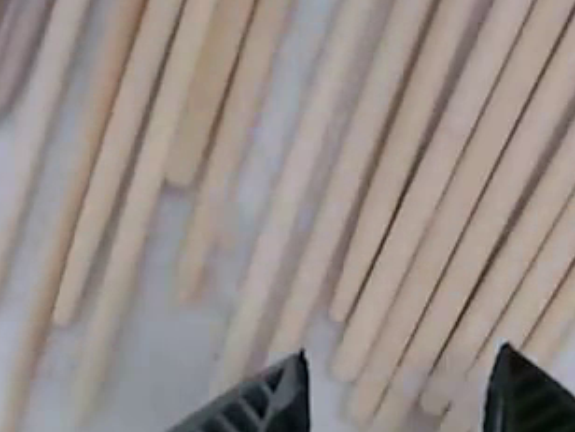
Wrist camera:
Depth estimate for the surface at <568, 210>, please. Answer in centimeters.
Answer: 13.7 cm
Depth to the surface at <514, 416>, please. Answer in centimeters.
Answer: 11.2 cm
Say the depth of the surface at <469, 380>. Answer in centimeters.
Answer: 15.0 cm
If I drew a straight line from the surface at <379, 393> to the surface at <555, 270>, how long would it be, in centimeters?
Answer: 4.0 cm
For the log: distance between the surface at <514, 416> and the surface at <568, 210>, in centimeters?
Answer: 4.1 cm
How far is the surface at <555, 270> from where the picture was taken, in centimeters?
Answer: 14.0 cm
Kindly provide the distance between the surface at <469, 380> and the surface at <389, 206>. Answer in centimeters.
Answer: 3.5 cm
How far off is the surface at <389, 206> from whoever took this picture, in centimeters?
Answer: 14.4 cm
